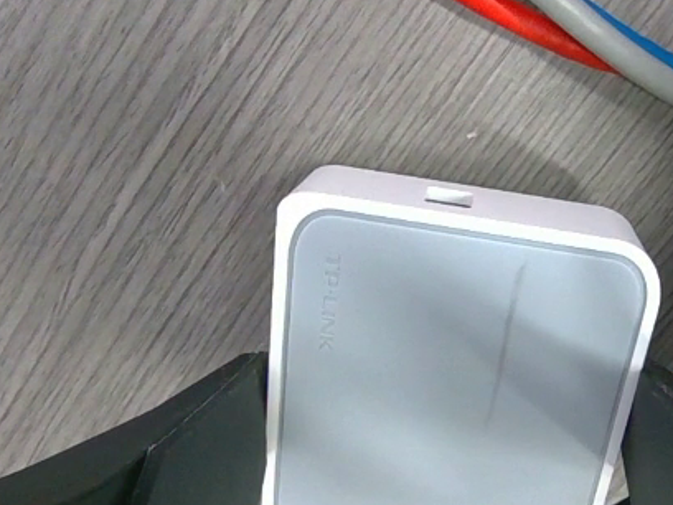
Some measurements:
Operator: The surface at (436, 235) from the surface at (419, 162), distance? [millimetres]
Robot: 33
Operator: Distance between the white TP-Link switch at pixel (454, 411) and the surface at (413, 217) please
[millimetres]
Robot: 39
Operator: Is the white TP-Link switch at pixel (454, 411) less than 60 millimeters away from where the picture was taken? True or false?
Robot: False
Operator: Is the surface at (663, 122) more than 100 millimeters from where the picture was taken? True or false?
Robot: True
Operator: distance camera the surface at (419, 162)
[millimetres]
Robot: 153
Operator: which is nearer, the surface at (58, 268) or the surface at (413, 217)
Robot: surface at (413, 217)
